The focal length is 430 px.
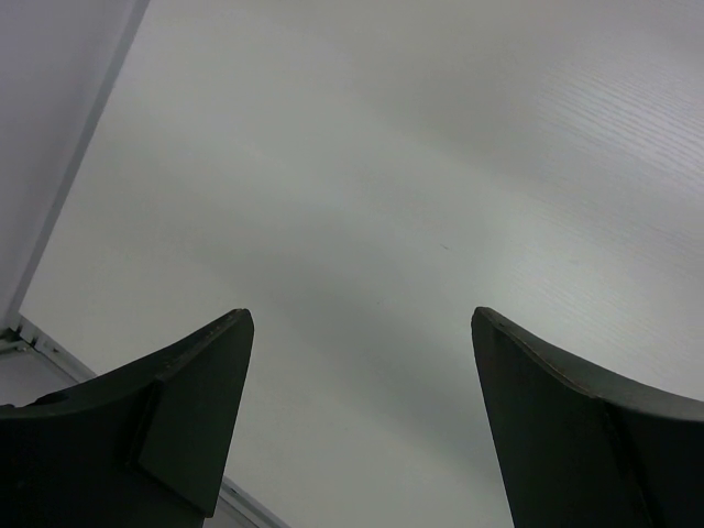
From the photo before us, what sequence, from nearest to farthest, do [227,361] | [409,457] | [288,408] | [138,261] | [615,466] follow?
[615,466] < [227,361] < [409,457] < [288,408] < [138,261]

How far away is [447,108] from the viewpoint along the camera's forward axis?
1.331 ft

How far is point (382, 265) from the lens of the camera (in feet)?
1.409

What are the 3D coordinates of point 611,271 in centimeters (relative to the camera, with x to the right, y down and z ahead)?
(22.4, 0.6, 37.7)

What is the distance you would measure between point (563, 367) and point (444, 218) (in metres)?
0.331

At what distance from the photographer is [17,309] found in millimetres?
570

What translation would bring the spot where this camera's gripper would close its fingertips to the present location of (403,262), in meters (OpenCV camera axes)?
(0.044, -0.021, 0.275)

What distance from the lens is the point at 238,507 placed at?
19.65 inches

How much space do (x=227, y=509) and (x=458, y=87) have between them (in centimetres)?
53.2

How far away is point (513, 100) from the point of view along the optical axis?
1.281ft

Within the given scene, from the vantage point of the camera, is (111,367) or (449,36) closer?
(449,36)

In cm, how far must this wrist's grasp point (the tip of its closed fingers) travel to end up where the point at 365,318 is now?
29.0

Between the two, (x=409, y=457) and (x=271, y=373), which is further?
(x=271, y=373)

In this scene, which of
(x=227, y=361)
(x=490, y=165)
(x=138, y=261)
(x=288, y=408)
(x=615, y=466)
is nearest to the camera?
(x=615, y=466)

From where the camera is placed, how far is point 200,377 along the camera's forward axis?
10.3cm

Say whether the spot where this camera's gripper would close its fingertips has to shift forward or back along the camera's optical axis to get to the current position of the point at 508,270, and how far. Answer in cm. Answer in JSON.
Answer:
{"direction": "forward", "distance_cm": 25.0}

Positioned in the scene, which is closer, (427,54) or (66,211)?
(427,54)

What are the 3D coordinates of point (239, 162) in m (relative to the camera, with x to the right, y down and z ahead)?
(-0.128, -0.111, 0.464)

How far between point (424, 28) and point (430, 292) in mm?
253

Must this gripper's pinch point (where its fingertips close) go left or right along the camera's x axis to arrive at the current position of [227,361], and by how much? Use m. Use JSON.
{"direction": "left", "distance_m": 0.038}

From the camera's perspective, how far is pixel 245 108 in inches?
18.07

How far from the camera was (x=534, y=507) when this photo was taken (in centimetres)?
9.4

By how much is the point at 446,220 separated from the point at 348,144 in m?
0.124

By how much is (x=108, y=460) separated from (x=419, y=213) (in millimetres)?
373

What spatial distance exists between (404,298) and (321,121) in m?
0.198

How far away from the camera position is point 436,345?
420 mm

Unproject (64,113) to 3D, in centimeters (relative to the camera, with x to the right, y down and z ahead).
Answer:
(-34.4, -17.7, 49.9)
